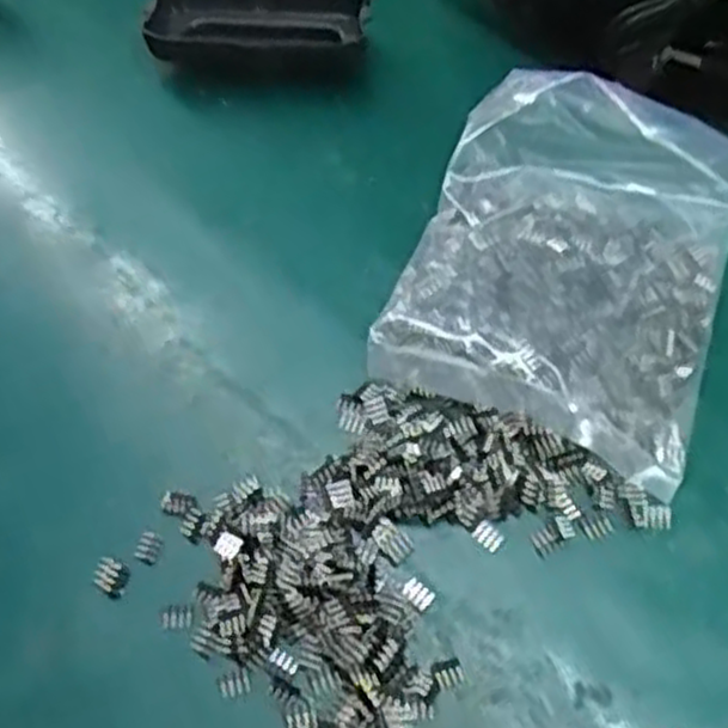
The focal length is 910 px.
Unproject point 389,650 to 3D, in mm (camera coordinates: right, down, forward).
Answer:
(8, 91, 305)

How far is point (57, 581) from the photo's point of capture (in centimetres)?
32.2

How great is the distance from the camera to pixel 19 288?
39.1cm

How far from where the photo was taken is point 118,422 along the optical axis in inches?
14.09

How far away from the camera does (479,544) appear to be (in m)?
0.328

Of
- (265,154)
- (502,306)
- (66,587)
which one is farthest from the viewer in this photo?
(265,154)

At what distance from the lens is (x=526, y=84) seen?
399 mm

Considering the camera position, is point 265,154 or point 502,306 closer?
point 502,306

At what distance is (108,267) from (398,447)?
0.159 m

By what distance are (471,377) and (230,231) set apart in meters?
0.144

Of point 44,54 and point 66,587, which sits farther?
point 44,54

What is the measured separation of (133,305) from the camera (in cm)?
38.7

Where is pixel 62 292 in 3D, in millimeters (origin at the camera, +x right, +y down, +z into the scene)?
(-131, -31, 391)

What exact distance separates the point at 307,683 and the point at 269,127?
260 millimetres

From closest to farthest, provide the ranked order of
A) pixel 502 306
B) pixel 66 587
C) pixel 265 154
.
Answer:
pixel 66 587
pixel 502 306
pixel 265 154

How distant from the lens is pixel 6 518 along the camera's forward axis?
33.4 cm

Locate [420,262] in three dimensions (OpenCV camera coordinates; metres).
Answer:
(0.023, -0.042, 0.375)

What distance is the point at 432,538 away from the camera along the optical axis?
330mm

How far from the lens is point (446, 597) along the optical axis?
12.62 inches

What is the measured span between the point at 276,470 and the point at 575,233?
156mm

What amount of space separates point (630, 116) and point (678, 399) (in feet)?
0.417

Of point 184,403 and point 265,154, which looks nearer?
point 184,403

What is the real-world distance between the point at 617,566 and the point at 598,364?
0.076 metres
